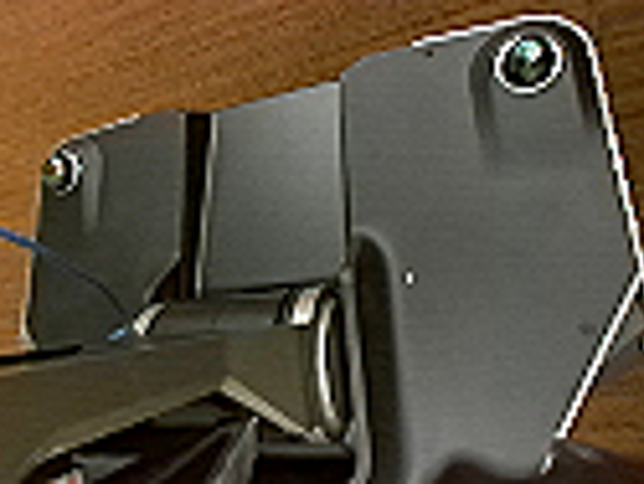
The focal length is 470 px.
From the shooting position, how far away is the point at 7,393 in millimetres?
164

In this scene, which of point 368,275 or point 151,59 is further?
point 151,59

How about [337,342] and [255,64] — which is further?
[255,64]

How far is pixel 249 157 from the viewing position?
1.778ft

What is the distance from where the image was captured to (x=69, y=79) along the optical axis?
0.960m

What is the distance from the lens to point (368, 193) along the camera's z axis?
44.1cm

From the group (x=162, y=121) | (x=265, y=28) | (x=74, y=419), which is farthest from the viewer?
(x=265, y=28)

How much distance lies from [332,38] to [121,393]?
67.2 cm

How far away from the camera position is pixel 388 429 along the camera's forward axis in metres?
0.390

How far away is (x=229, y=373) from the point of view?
276mm

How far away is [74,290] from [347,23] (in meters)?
0.548

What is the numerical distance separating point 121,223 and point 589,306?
48.8 centimetres

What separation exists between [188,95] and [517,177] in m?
0.634

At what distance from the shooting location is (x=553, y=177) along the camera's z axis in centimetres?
39.1

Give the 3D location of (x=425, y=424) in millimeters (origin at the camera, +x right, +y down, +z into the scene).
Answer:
(86, 153, 386)

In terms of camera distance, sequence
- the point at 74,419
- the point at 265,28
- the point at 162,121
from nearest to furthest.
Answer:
the point at 74,419
the point at 162,121
the point at 265,28

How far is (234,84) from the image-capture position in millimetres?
807

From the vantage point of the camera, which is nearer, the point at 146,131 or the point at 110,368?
the point at 110,368

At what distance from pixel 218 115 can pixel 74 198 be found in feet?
0.673

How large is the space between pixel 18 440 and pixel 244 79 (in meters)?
0.727

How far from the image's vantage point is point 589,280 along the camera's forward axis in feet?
1.203

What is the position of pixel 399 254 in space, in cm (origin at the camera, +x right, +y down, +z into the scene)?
(7.0, 1.2, 41.8)

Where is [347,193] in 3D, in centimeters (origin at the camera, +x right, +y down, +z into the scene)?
(2.5, -4.8, 45.1)
